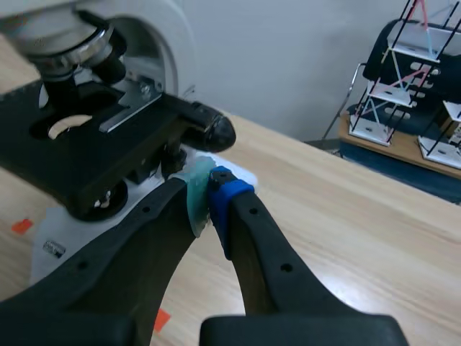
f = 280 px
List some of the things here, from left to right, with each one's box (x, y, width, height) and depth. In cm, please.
- orange tape piece: [12, 218, 21, 17]; 35.4 cm
- orange tape piece: [153, 309, 18, 24]; 30.4 cm

